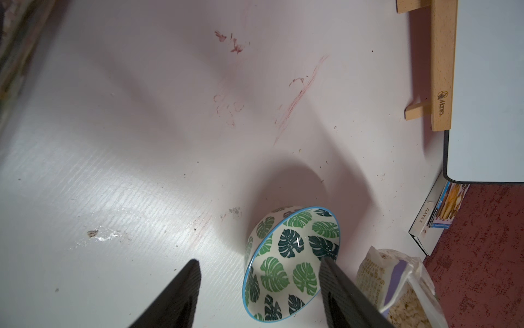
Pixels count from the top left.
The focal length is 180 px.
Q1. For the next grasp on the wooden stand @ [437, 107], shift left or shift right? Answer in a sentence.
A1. The answer is right.

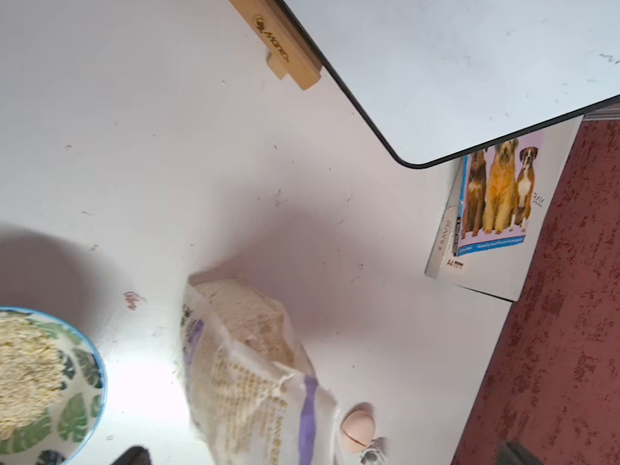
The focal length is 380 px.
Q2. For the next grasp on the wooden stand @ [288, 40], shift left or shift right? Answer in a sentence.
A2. The answer is left.

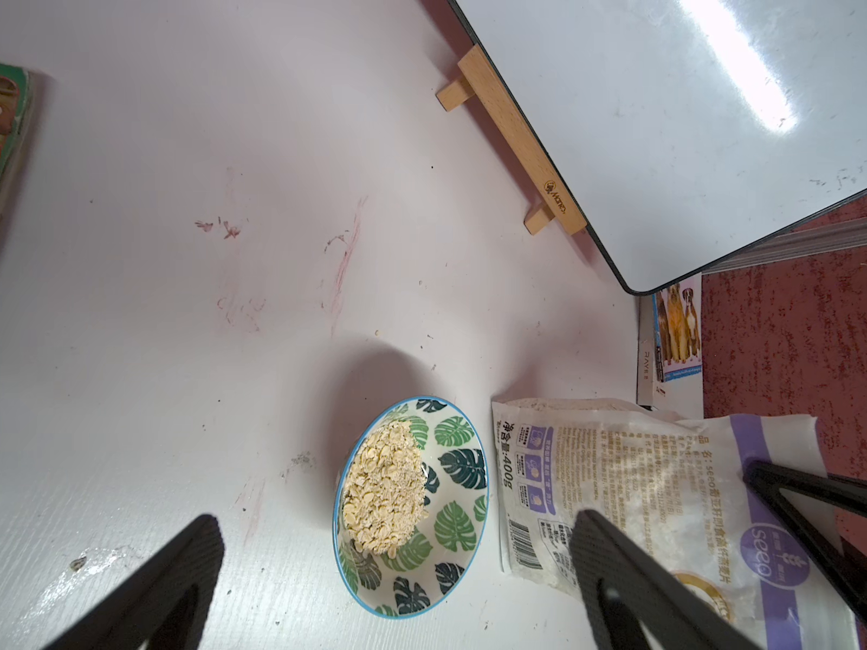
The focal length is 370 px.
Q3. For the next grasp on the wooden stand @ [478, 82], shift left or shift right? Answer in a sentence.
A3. The answer is right.

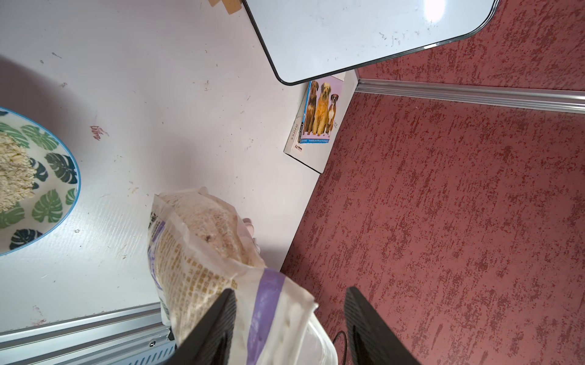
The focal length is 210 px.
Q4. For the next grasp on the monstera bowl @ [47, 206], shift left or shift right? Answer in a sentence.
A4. The answer is left.

